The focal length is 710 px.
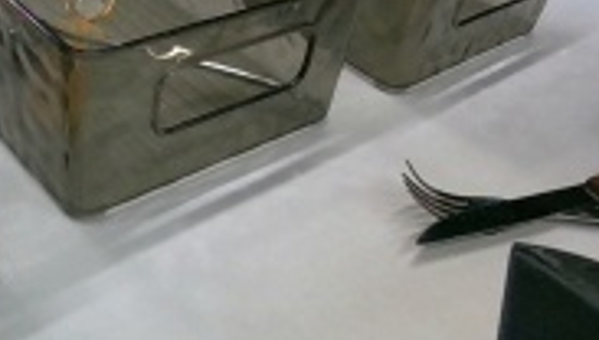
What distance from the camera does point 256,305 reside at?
0.861 feet

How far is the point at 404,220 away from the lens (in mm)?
319

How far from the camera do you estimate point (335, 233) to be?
30.3 centimetres

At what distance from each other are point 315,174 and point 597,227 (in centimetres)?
12.9

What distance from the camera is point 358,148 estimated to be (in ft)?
1.165

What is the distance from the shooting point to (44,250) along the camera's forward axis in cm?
25.9

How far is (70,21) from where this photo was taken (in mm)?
392

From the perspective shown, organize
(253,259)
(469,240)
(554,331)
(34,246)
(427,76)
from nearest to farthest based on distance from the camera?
(554,331) < (34,246) < (253,259) < (469,240) < (427,76)

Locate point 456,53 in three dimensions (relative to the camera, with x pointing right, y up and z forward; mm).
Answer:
(86, 64, 425)

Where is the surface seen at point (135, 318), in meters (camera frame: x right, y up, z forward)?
(-0.058, -0.053, 0.244)

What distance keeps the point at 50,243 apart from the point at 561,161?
25.6cm

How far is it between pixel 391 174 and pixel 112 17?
183mm

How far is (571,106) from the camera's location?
0.429 meters

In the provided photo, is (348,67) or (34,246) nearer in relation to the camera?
(34,246)

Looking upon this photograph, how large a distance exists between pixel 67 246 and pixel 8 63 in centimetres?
7.5

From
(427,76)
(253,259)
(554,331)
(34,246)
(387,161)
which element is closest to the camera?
(554,331)

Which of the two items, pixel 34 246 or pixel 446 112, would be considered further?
pixel 446 112

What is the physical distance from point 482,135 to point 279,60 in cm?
11.1

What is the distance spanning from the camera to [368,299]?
27.7 cm

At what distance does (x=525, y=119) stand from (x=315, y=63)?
14.0 cm

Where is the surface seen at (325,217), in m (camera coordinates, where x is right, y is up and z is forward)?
(0.010, -0.021, 0.310)

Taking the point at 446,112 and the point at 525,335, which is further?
the point at 446,112

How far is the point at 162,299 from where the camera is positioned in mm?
254
